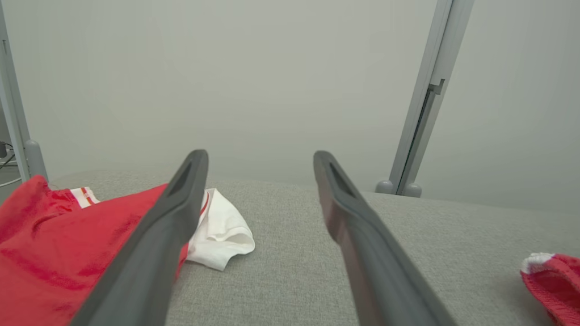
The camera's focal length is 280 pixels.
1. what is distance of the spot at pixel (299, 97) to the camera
approx. 63.9 cm
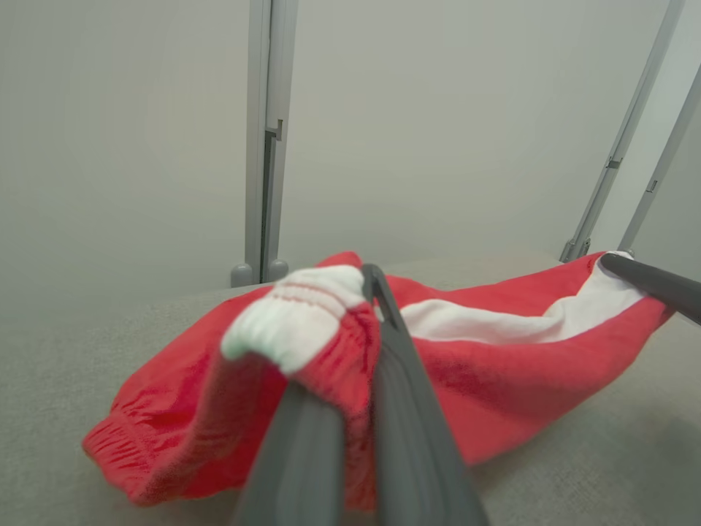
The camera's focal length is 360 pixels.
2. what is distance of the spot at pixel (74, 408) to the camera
approx. 23.1 cm
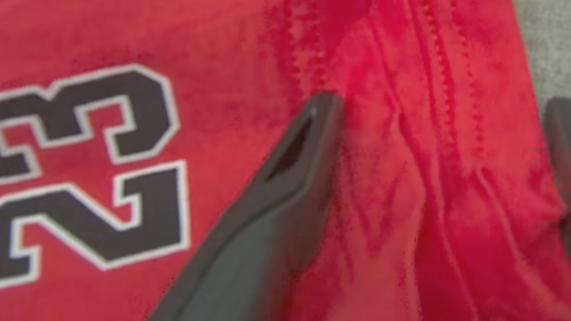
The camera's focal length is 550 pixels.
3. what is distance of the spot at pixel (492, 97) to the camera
approx. 9.1 cm
